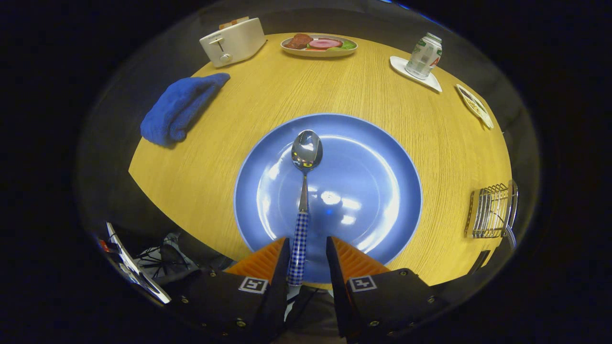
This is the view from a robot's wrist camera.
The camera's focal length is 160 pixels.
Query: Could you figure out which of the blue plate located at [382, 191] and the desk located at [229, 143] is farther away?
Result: The desk.
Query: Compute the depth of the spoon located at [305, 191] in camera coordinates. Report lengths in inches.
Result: 6.3 inches.
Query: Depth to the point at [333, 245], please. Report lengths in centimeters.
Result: 12.6 centimeters.
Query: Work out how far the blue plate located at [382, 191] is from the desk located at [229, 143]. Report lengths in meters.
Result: 0.208 meters.
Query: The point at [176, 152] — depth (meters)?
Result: 0.200 meters.
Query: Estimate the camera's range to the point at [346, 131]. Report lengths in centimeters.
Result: 17.5 centimeters.
